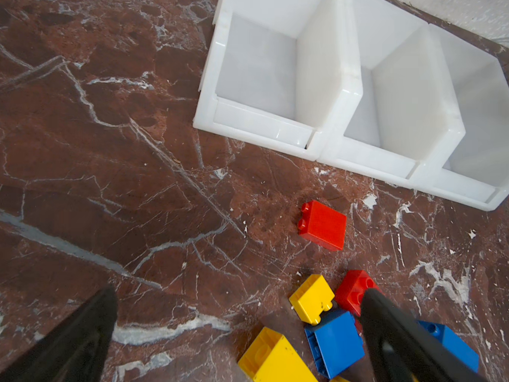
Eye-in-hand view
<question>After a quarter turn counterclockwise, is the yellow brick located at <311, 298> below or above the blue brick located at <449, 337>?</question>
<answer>Below</answer>
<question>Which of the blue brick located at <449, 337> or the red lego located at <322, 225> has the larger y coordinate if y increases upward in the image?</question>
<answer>The red lego</answer>
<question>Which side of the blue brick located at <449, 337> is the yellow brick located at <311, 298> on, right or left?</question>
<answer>Left</answer>
